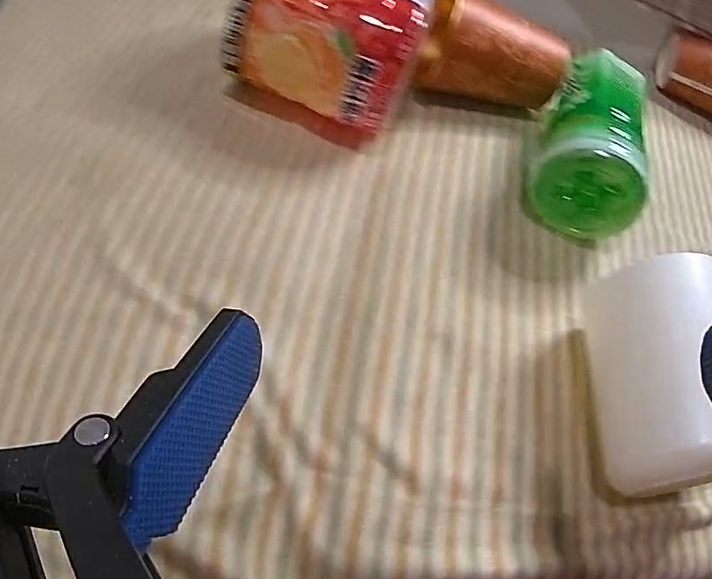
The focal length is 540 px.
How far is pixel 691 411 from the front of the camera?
0.586ft

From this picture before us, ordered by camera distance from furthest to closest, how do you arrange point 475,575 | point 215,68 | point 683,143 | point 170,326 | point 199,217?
1. point 683,143
2. point 215,68
3. point 199,217
4. point 170,326
5. point 475,575

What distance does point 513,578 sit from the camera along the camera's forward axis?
0.193m

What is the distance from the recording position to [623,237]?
0.973 ft

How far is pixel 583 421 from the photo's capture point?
0.235m

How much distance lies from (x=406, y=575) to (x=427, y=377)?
88mm

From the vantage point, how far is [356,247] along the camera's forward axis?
10.35 inches

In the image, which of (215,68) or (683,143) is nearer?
(215,68)

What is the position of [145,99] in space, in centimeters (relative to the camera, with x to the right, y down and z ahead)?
(-12.5, -9.9, 27.9)

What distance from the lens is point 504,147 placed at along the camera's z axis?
0.315m

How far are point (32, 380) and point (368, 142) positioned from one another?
216mm

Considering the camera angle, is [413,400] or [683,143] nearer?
[413,400]

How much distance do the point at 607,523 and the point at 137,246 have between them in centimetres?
24.4

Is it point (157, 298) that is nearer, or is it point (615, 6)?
point (157, 298)

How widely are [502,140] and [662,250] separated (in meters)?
0.125

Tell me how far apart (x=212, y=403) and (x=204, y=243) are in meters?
0.158

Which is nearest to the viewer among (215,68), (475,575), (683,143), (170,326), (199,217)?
(475,575)

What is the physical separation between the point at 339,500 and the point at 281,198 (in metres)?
0.146

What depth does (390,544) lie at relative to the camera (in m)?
0.197

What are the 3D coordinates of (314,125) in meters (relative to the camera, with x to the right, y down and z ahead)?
(-0.025, -0.091, 0.295)

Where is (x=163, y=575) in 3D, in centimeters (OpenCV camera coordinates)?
(-7.8, 11.1, 17.8)

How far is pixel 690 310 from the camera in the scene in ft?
0.647

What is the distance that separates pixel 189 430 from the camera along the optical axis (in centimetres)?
9.2
